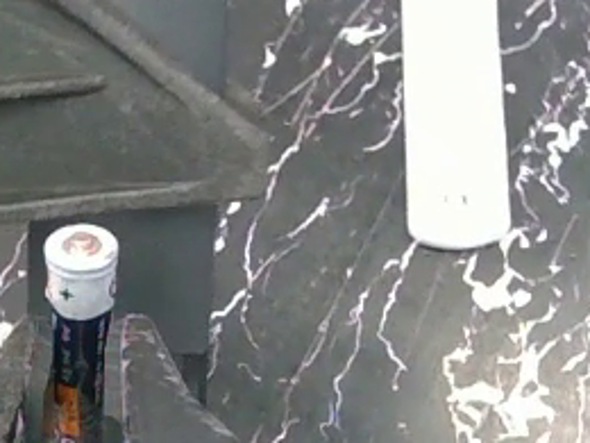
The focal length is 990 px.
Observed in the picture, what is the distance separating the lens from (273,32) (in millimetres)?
536

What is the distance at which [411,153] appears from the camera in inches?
19.15

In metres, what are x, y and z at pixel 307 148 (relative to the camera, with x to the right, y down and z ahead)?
(0.004, -0.037, 0.513)

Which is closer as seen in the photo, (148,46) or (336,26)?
(148,46)

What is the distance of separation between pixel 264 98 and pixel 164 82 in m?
0.353

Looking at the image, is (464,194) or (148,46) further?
(464,194)

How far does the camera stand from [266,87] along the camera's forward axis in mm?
527

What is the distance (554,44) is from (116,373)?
0.427 meters

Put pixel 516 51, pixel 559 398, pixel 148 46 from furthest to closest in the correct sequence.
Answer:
pixel 516 51
pixel 559 398
pixel 148 46

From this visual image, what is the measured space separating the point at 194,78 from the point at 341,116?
34.0 cm

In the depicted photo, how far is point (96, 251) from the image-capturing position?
0.132 metres

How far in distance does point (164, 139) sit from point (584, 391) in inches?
12.80

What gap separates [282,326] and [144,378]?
37.9 cm

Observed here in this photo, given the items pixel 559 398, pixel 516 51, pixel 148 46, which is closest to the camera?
pixel 148 46

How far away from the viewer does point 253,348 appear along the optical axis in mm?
489

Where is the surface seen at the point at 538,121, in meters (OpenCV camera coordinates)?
(0.113, -0.048, 0.493)

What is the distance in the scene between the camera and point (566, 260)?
18.60 inches

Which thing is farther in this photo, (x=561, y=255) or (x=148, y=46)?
(x=561, y=255)

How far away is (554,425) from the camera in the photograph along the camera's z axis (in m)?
0.453

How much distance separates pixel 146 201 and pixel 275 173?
334 millimetres

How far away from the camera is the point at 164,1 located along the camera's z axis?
17.8cm

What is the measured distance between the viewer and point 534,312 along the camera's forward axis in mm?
468

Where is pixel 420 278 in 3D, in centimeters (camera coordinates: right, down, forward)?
(5.7, 2.7, 48.3)
